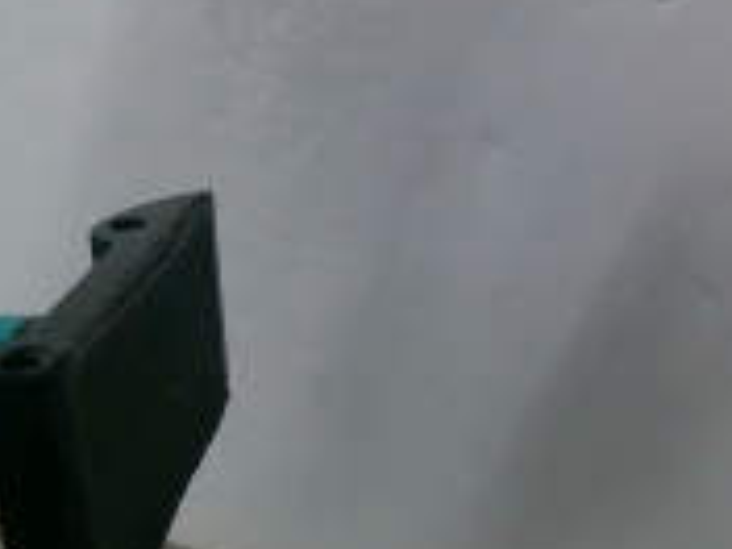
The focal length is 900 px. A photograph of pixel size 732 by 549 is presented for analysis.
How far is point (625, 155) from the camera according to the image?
0.139m

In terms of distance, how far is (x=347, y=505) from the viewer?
0.568 ft

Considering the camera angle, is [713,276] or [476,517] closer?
[713,276]

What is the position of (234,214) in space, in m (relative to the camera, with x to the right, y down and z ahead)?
(-0.023, -0.011, 0.161)

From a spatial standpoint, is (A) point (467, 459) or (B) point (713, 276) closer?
(B) point (713, 276)

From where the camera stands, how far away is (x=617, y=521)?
159 mm

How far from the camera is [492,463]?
162mm

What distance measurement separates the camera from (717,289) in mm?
141

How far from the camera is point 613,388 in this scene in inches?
5.97

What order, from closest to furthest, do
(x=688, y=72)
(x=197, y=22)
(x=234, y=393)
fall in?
1. (x=688, y=72)
2. (x=197, y=22)
3. (x=234, y=393)

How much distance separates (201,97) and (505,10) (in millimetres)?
54

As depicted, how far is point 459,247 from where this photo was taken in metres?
0.151

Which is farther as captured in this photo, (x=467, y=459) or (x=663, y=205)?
(x=467, y=459)

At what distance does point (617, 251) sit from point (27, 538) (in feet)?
0.330

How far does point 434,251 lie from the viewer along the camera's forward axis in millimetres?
153

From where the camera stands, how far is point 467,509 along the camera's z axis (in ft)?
0.546

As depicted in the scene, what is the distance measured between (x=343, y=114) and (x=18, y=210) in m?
0.067

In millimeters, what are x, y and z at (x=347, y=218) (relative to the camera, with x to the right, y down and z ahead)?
(-3, -10, 156)

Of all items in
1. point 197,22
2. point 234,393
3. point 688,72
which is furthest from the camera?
point 234,393

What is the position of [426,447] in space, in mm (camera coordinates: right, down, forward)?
(11, 31, 165)

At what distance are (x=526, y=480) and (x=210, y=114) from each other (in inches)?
3.35

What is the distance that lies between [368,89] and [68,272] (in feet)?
0.227

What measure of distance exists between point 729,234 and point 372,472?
0.077 m
